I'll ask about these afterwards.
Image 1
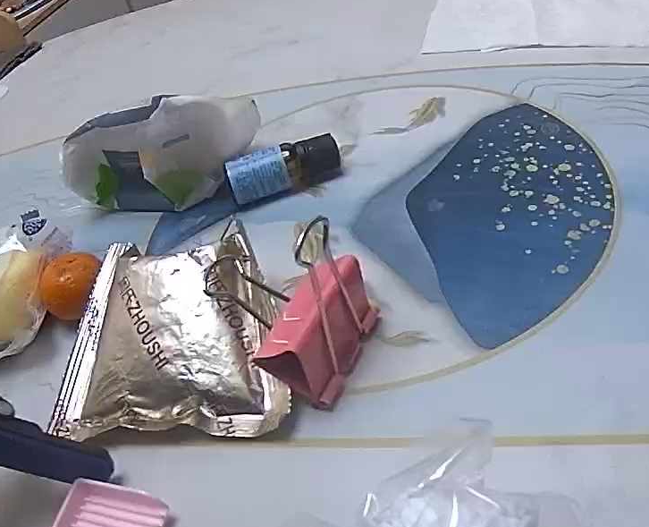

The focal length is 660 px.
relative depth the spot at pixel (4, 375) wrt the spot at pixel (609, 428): 11.0 centimeters
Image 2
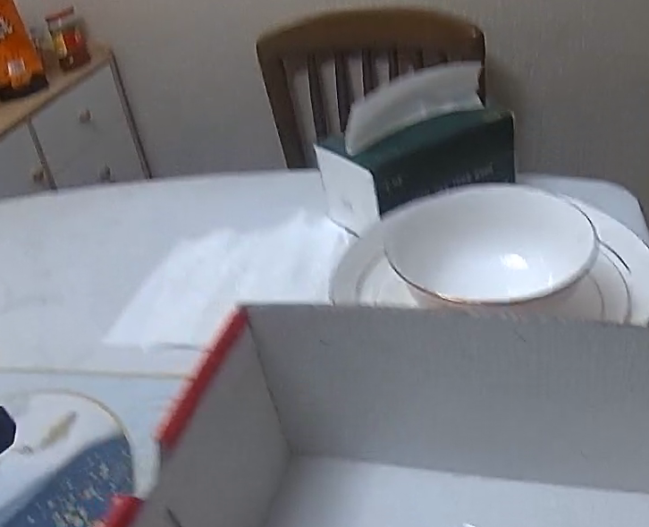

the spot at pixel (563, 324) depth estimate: 26.3 centimeters
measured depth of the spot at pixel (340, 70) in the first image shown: 47.8 centimeters
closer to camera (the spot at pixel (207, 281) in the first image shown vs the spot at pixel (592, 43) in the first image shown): the spot at pixel (207, 281) in the first image shown
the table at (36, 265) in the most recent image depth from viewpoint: 66.1 centimeters
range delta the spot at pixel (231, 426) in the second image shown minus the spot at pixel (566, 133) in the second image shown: -92.0 centimeters
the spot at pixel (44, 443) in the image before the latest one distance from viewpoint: 22.5 centimeters
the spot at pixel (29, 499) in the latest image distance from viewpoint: 39.0 centimeters
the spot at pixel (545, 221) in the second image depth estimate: 38.0 centimeters
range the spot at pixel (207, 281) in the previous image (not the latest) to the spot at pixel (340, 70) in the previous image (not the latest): 26.2 centimeters
